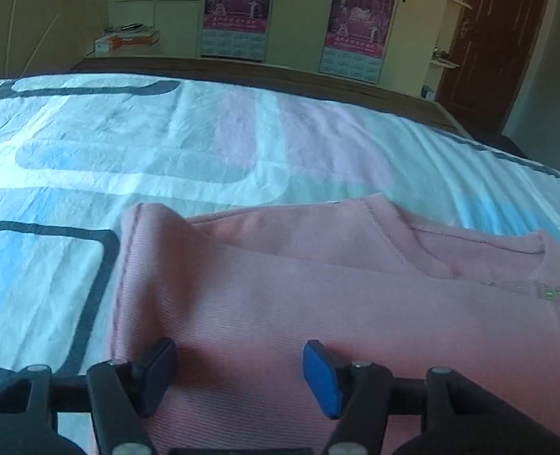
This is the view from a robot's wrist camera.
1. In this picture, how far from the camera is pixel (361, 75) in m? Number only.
2.219
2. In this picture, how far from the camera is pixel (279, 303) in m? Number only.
0.176
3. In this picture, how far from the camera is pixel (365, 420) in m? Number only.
0.071
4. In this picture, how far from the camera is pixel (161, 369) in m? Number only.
0.116
